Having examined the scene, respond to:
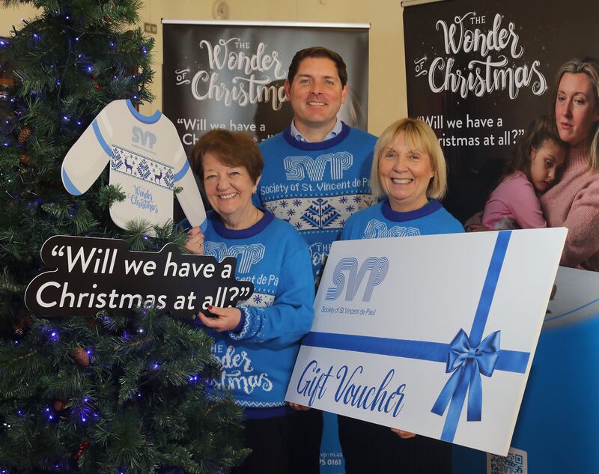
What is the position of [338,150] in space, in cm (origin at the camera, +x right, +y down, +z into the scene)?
(18, -41, 313)

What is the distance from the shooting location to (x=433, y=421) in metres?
1.93

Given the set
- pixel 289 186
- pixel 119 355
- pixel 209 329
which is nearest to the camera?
pixel 119 355

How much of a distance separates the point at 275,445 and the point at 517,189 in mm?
1907

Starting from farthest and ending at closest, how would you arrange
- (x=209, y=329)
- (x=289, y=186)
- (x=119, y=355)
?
(x=289, y=186) → (x=209, y=329) → (x=119, y=355)

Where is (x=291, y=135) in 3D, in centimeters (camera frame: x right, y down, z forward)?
(-4, -48, 318)

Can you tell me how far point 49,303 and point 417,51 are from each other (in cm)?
263

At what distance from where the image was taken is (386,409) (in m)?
2.08

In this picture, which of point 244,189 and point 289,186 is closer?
point 244,189

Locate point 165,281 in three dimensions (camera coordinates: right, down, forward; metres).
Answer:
(-0.38, 0.13, 1.90)

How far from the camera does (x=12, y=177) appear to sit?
1.74m

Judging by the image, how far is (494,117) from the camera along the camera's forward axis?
139 inches

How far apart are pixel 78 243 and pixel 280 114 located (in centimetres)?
230

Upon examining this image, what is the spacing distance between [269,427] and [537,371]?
1.04m

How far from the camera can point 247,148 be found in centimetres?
245

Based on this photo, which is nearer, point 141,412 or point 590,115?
point 141,412

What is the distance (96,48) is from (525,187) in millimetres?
2353

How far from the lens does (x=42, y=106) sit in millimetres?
1744

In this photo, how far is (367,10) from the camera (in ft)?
16.8

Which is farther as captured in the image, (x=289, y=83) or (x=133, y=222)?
(x=289, y=83)

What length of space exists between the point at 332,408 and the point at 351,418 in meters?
0.17

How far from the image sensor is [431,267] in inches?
85.7

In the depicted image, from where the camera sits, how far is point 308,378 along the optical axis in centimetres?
236
